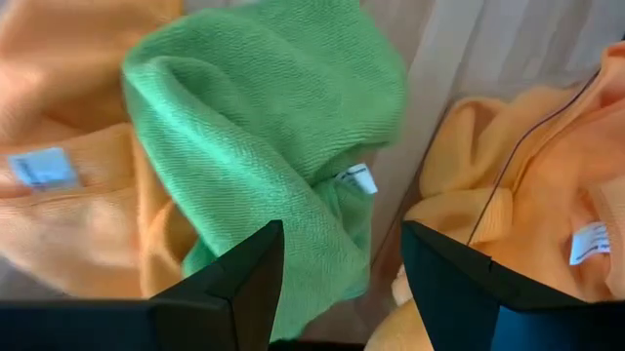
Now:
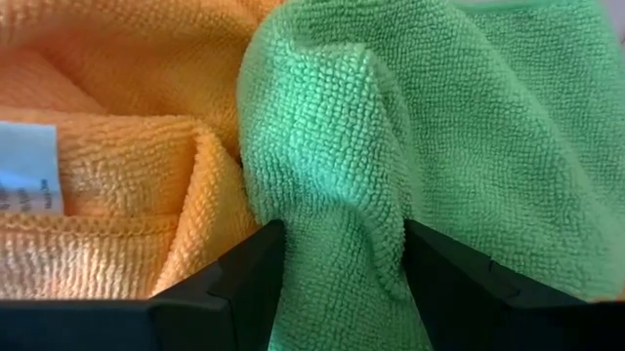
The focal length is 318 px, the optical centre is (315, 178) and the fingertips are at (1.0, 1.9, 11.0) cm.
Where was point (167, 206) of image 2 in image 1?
[128, 171]
